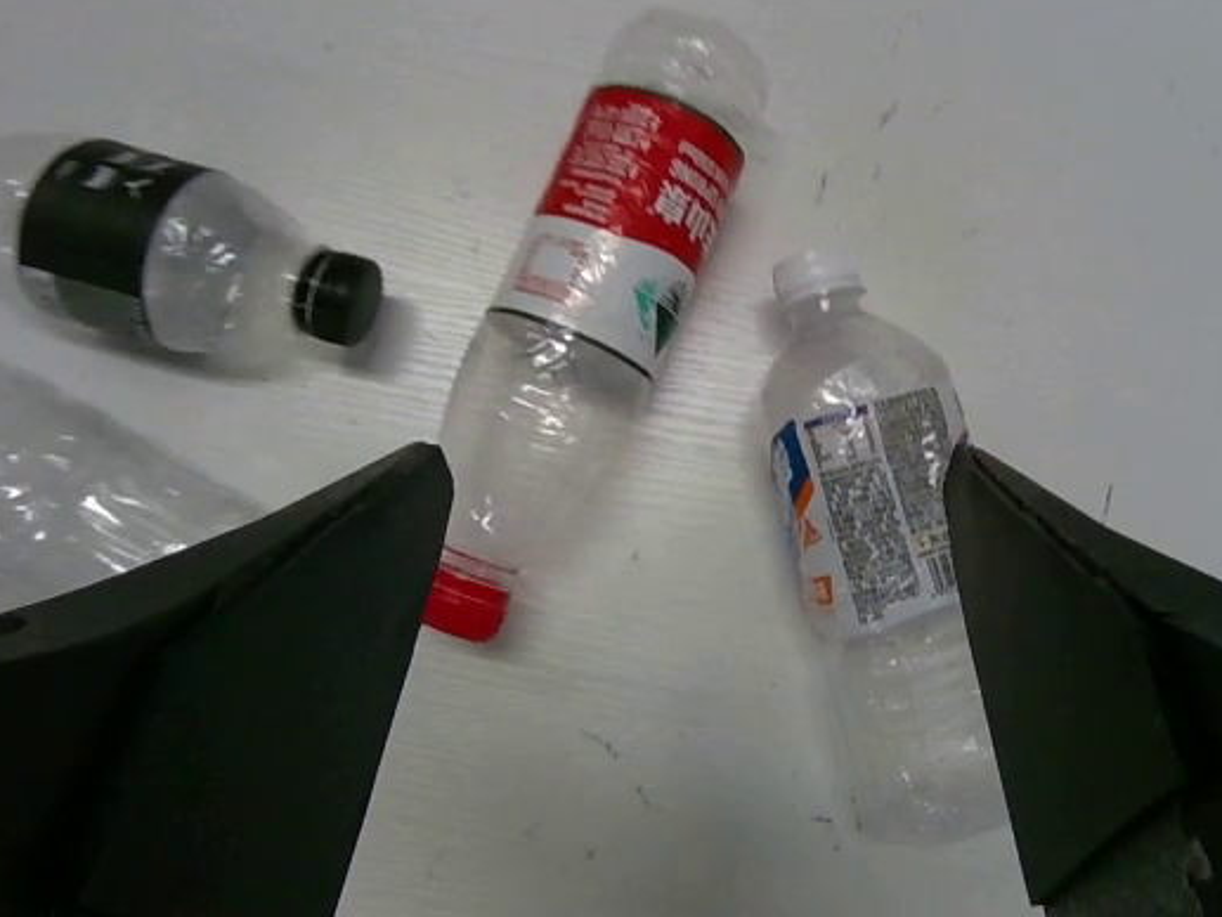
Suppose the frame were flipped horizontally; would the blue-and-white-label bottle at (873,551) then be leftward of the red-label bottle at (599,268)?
yes

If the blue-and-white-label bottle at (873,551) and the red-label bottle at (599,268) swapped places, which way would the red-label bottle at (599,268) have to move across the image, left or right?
right

